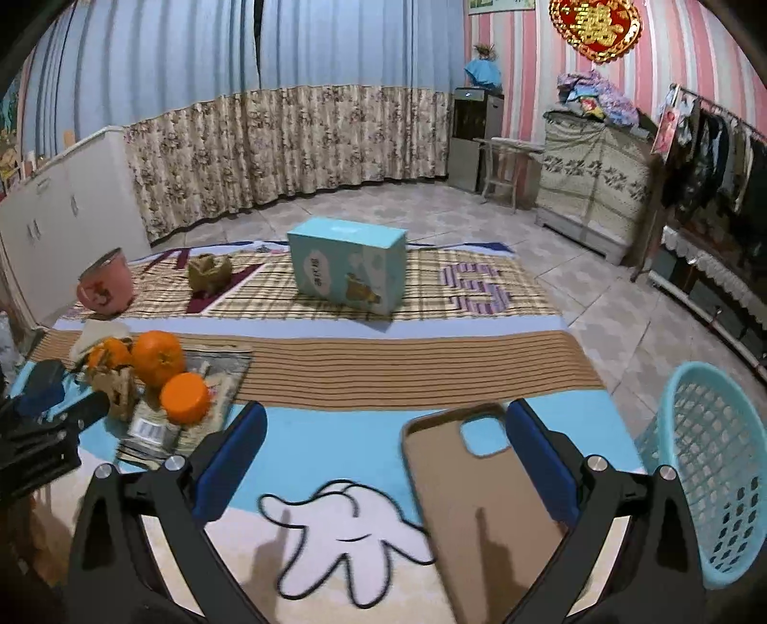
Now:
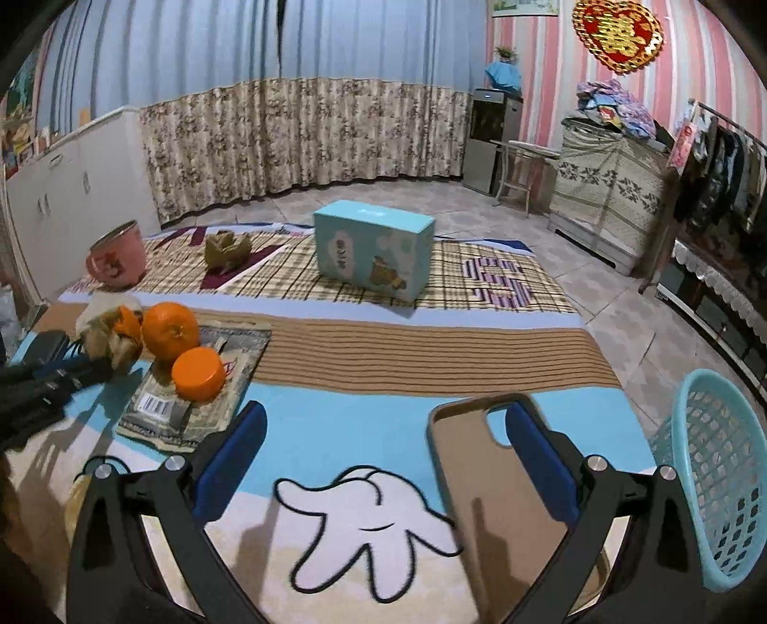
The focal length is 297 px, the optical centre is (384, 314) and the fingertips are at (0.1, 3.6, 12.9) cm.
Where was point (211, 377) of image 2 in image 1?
[197, 401]
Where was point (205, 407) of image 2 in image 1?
[193, 429]
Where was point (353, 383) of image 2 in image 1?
[330, 400]
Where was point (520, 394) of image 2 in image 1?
[495, 403]
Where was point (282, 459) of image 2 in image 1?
[265, 476]
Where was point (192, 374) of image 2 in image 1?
[180, 399]
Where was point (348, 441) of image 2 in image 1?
[326, 456]
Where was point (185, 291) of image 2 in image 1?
[171, 316]
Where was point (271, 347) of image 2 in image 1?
[252, 368]
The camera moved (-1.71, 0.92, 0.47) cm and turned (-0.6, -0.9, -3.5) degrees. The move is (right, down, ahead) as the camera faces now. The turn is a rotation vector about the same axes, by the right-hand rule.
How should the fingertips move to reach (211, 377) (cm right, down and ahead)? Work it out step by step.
In image 1: (197, 401)
Lens distortion: too large to triangulate
Depth ≈ 16.6 cm
Right of the camera ≈ -11.3 cm
Down from the camera ≈ 4.1 cm
Offset = (right, down, depth) - fingertips = (-11.3, 4.1, 16.6) - (0.1, 3.6, 12.9) = (-11.4, 0.5, 3.7) cm
Would closing now pinch that exact spot? no
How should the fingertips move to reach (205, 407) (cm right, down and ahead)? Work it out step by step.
In image 1: (193, 429)
Lens distortion: too large to triangulate
Depth ≈ 16.0 cm
Right of the camera ≈ -11.7 cm
Down from the camera ≈ 6.0 cm
Offset = (right, down, depth) - fingertips = (-11.7, 6.0, 16.0) - (0.1, 3.6, 12.9) = (-11.8, 2.4, 3.1) cm
Would closing now pinch that exact spot? no
